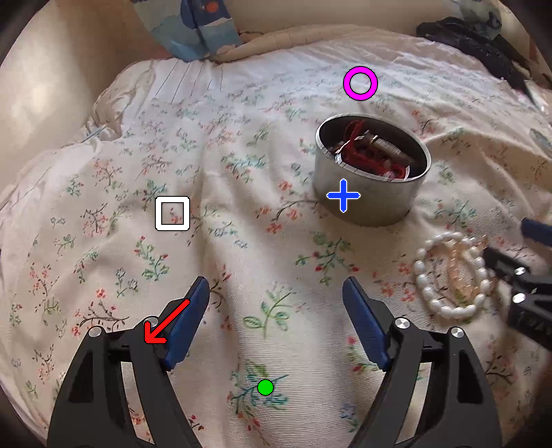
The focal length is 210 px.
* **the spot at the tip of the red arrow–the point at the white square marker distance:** 0.18m
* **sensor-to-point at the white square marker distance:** 0.21m
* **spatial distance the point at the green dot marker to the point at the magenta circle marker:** 0.46m
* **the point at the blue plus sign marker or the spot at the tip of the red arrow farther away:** The point at the blue plus sign marker
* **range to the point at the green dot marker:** 0.08m
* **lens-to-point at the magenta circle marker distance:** 0.32m
